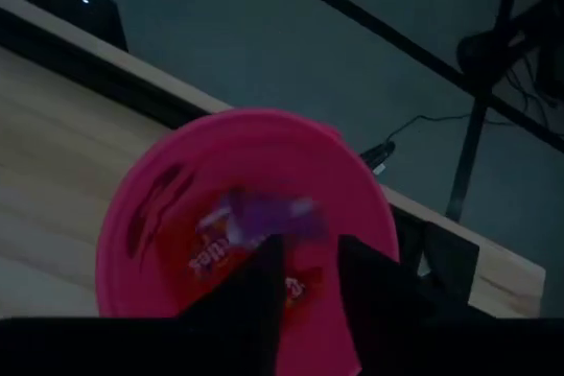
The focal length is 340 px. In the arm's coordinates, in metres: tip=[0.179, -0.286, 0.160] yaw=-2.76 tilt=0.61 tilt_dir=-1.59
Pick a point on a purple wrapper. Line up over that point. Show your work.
Purple wrapper: at (271, 218)
Where the gripper would land: (238, 252)
Offset right in the picture ≈ 0.016 m
Offset up in the picture ≈ 0.023 m
Picture right, in the arm's axes = (cos(yaw), sin(yaw)) = (cos(-2.76), sin(-2.76)) = (-0.928, -0.372)
Picture up, in the arm's axes = (-sin(yaw), cos(yaw)) = (0.372, -0.928)
Move = offset right * picture right + offset up * picture up = 0.016 * (-0.928, -0.372) + 0.023 * (0.372, -0.928) = (-0.006, -0.027) m
Goal = tip + move = (0.179, -0.286) + (-0.006, -0.027) = (0.173, -0.313) m
Distance to move = sqrt((-0.006)^2 + (-0.027)^2) = 0.028 m
Lined up before the move (within 0.02 m)? 0.028 >= 0.02, so no
